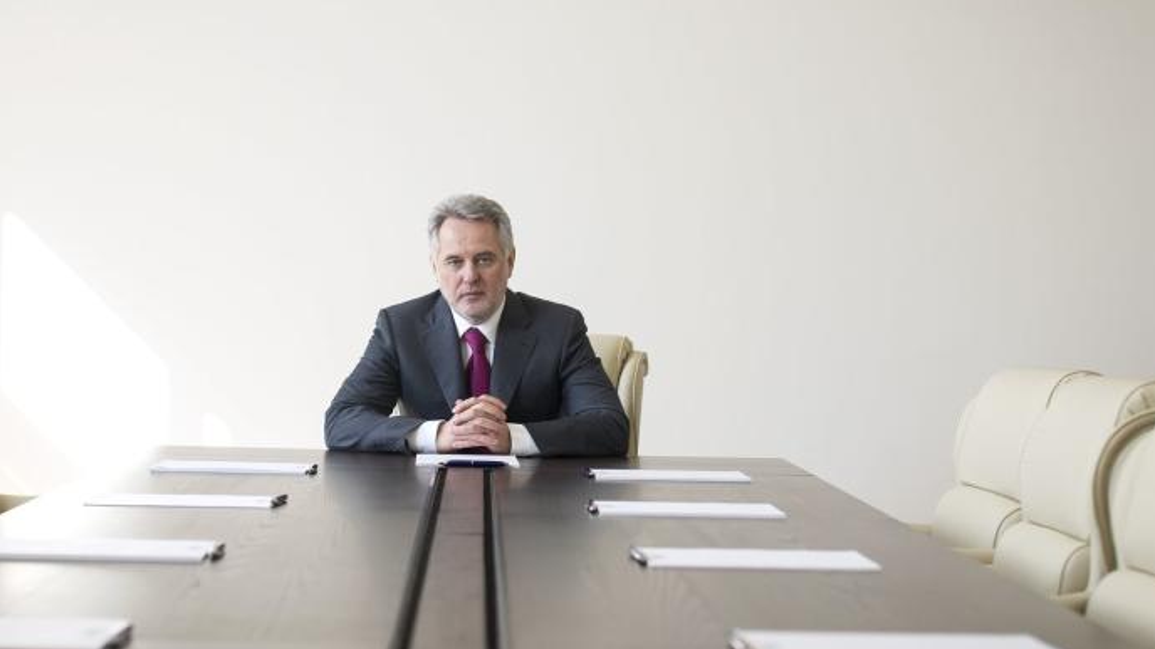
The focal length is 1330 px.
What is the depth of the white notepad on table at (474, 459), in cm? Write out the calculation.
Opposite edges: (414, 459), (519, 461)
Physical span ≈ 29.6 cm
Apparent span = √((519 - 414)² + (461 - 459)²) = 105 px
Distance from the camera = focal length · physical span / apparent span = 1330 · 29.6 / 105 = 374.9 cm
